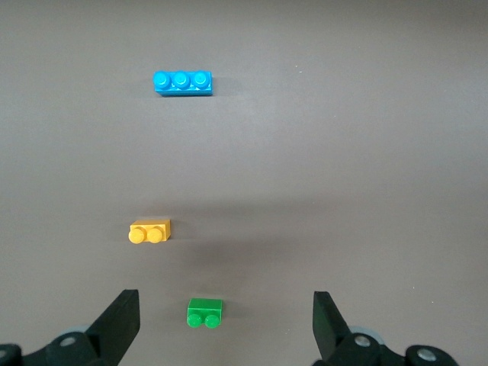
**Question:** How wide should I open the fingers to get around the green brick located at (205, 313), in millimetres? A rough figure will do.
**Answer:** Side to side, the width of the green brick located at (205, 313) is about 65 millimetres.

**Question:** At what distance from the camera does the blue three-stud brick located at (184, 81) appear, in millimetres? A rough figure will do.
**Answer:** Along the camera's viewing axis, the blue three-stud brick located at (184, 81) is 482 millimetres out.

